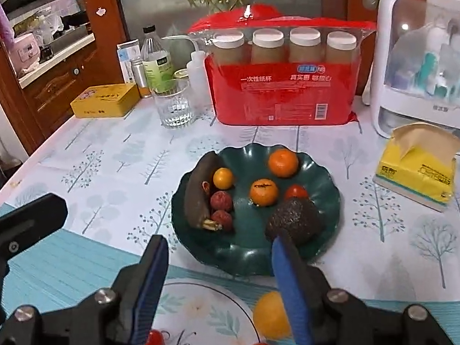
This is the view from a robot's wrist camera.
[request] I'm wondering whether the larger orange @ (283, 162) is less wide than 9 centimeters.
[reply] Yes.
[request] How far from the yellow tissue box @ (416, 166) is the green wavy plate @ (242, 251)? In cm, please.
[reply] 28.9
